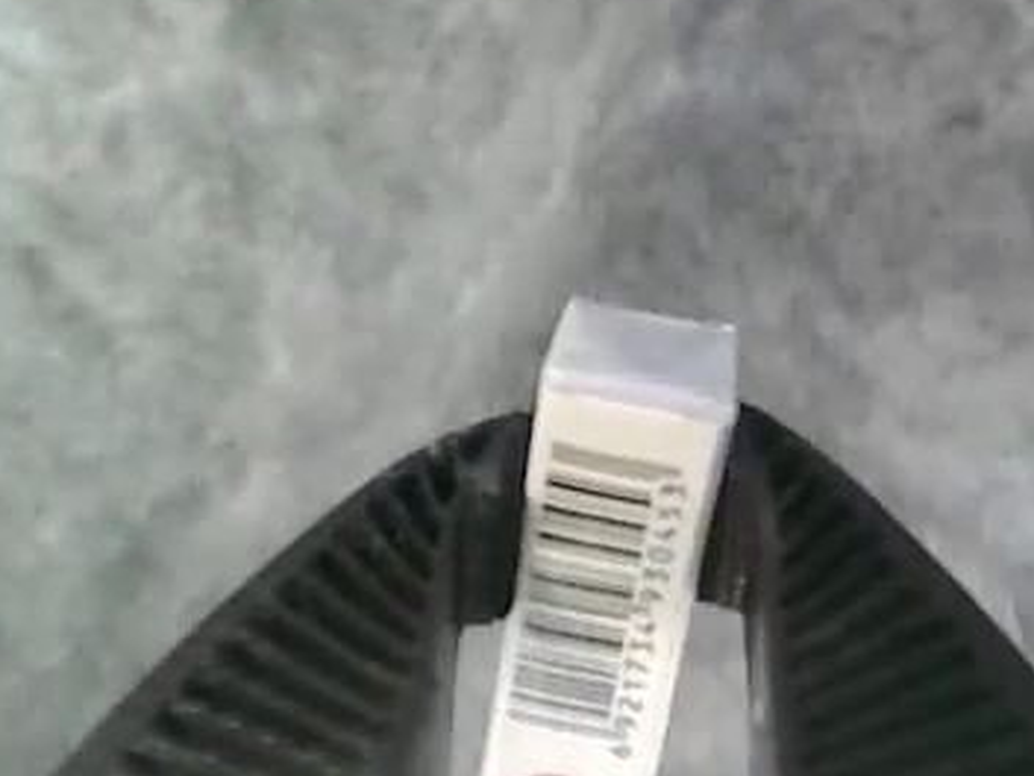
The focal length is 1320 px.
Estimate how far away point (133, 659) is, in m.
0.17
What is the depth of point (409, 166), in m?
0.14
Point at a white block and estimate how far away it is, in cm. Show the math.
Pixel: (615, 651)
Endpoints: (510, 612), (683, 643)
Size in pixels = sqrt((683 - 510)**2 + (643 - 612)**2) = 176 px
Real size ~ 1.6 cm
Distance = focal length * real size / size in pixels = 1320 * 1.6 / 176 = 12.0 cm
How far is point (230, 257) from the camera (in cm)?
14.3
